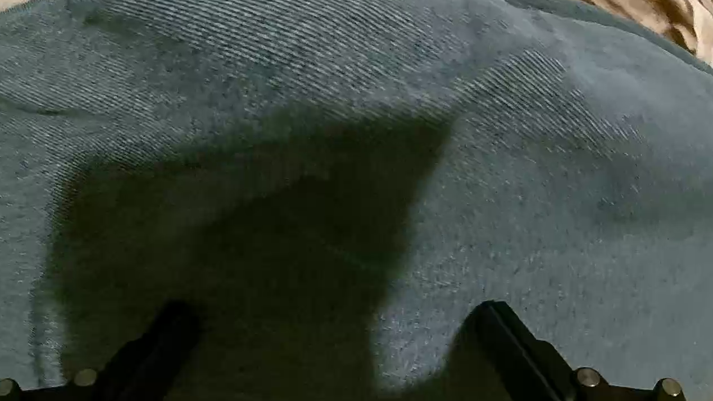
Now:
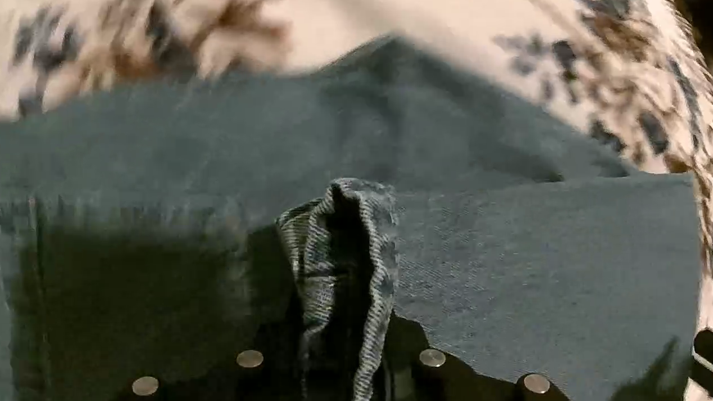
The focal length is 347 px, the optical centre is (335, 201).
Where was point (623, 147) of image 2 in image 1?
out of view
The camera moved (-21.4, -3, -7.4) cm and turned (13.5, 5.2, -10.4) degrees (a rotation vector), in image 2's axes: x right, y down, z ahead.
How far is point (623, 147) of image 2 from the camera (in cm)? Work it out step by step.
In image 1: out of view, so can't triangulate
Depth by eye ≈ 18.0 cm
